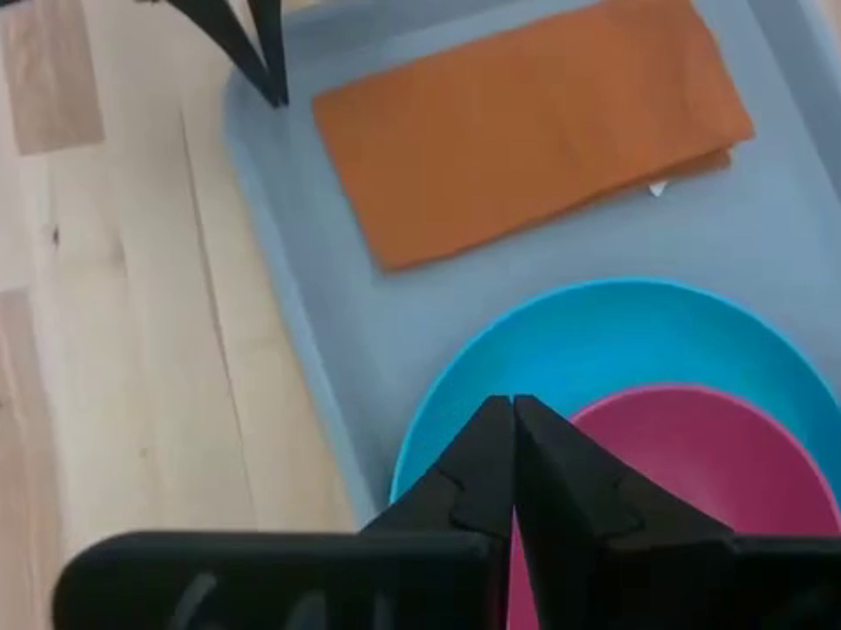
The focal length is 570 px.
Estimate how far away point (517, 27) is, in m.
0.344
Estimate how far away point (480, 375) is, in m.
0.293
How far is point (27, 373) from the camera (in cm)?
29.7
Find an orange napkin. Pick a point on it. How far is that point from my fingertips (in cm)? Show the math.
Where the fingertips would meet: at (510, 414), depth: about 10.9 cm
Orange napkin: at (577, 107), depth: about 33.2 cm
Forward = object depth - fingertip depth = 33.2 - 10.9 = 22.3 cm
Right of the fingertips: about 6.1 cm
Down from the fingertips: about -14.2 cm
Straight-line distance = sqrt(forward^2 + right^2 + down^2) = sqrt(22.3^2 + 6.1^2 + (-14.2)^2) = 27.1 cm
